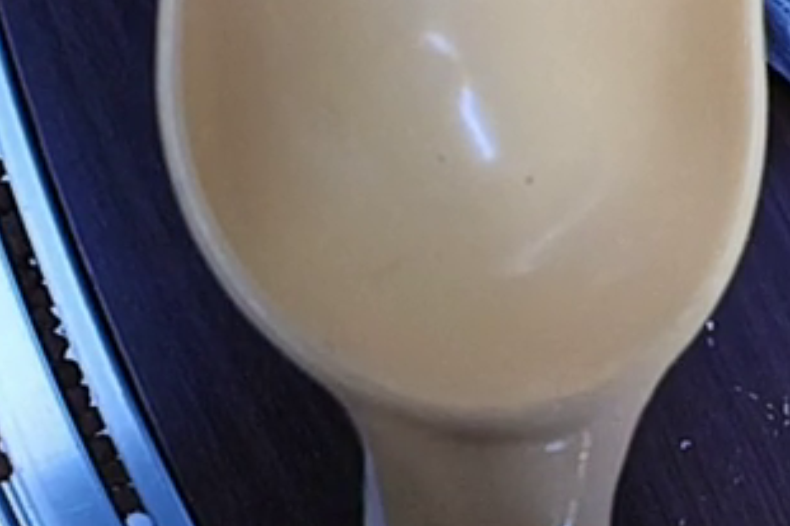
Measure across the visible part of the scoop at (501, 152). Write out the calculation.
Physical size ~ 5.5 cm
Edge pixels: (166, 152), (760, 152)
Size in pixels = 760 - 166 = 594 px
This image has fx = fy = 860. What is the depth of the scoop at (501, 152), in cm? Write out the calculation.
Distance from the camera = focal length * physical size / size in pixels = 860 * 5.5 / 594 = 8.0 cm
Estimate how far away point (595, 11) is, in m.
0.09
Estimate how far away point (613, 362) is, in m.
0.07
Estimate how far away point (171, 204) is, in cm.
24.2
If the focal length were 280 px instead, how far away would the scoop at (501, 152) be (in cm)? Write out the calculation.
Distance from the camera = focal length * physical size / size in pixels = 280 * 5.5 / 594 = 2.6 cm
